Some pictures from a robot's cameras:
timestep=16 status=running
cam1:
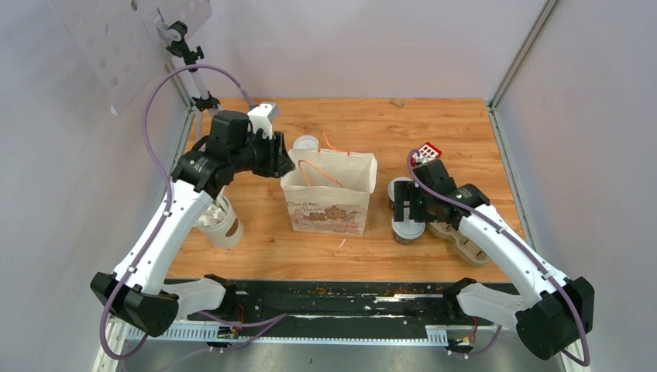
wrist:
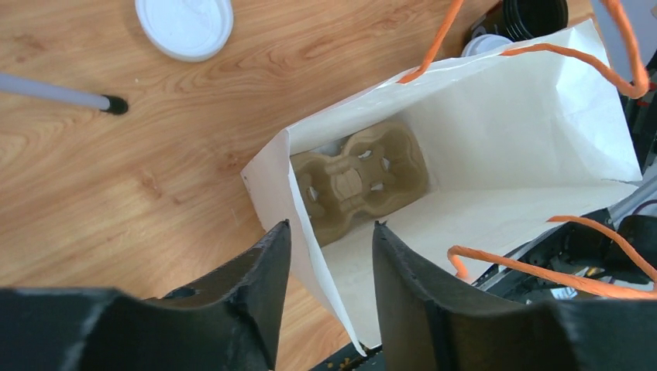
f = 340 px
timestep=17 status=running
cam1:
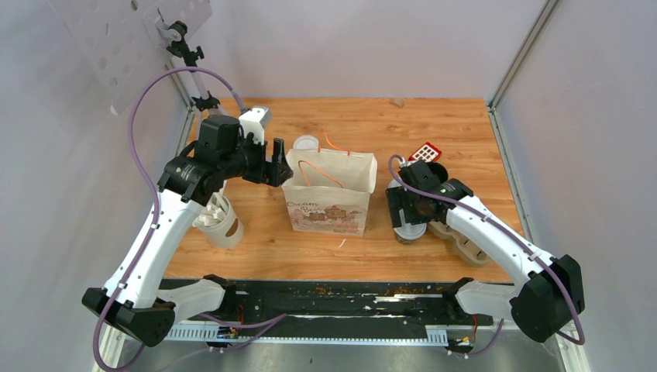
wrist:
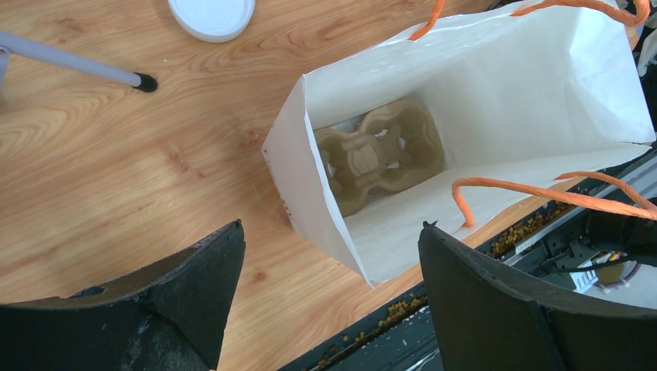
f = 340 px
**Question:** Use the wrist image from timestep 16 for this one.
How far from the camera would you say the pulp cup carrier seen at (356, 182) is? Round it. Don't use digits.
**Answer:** forty-two centimetres

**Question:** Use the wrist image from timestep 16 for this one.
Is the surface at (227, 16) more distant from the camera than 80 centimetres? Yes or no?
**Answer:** no

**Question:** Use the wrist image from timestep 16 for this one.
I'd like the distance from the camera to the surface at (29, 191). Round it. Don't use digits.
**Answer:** thirty-three centimetres

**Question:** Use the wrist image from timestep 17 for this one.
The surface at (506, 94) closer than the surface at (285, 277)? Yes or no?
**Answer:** yes

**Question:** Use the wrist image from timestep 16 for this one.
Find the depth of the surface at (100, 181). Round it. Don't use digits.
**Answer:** thirty-five centimetres

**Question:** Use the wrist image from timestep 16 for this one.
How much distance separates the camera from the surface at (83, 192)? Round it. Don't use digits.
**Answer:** thirty-five centimetres

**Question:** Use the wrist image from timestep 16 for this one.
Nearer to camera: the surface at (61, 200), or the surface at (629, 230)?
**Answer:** the surface at (61, 200)

